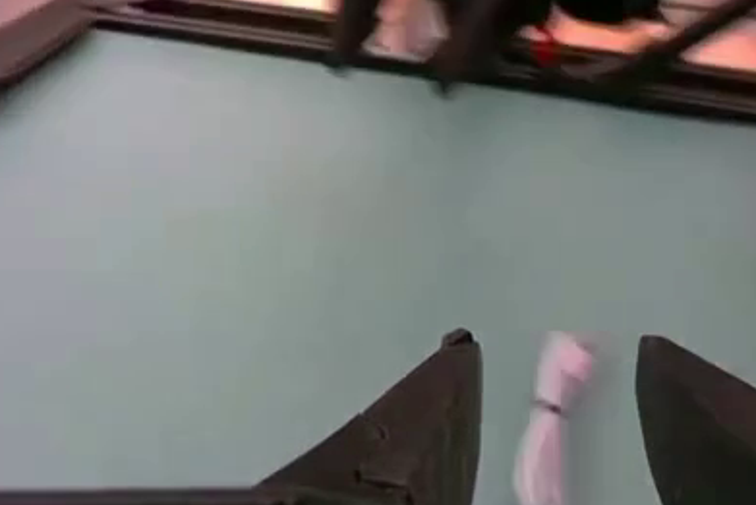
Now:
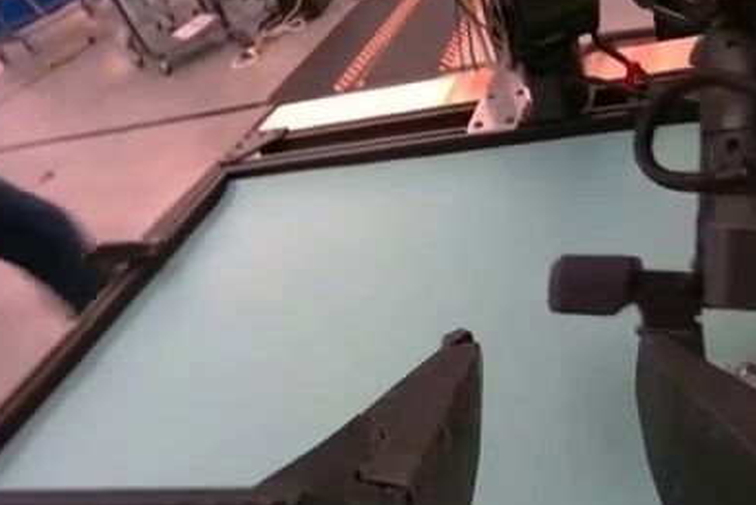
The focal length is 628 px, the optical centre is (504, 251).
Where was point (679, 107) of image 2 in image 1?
[583, 85]
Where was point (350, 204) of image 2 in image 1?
[228, 93]
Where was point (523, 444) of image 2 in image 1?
[361, 371]
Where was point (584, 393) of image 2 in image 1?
[429, 335]
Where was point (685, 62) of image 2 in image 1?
[596, 42]
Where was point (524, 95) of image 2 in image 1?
[438, 30]
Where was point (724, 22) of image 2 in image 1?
moved
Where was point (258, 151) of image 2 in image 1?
[135, 5]
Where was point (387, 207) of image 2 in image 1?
[268, 107]
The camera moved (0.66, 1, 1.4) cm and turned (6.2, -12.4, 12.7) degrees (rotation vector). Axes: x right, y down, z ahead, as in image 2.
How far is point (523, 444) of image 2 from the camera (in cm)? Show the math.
Same point in image 1: (361, 371)
Lens distortion: small
Corrected for the turn = (361, 371) rotated by (-6.2, 12.4, -12.7) degrees = (534, 454)
Disparity in x = 534 - 523 = 11 px
Pixels from centre = 534 - 504 = 30 px
Depth = (focal length * move right - pixels from centre * move ahead) / disparity = (628 * 0.66 - 30 * 1.4) / 11 = (414.48 - 42) / 11 = 372.48 / 11 = 33.9 cm
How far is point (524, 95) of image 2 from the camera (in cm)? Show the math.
Same point in image 1: (438, 30)
Lens distortion: small
Corrected for the turn = (438, 30) rotated by (-6.2, 12.4, -12.7) degrees = (535, 109)
Disparity in y = 109 - 95 = 14 px
Pixels from centre = 109 - 251 = -142 px
Depth = (focal length * move down - pixels from centre * move ahead) / disparity = (628 * 1 - (-142) * 1.4) / 14 = (628 - (-198.8)) / 14 = 826.8 / 14 = 59.1 cm
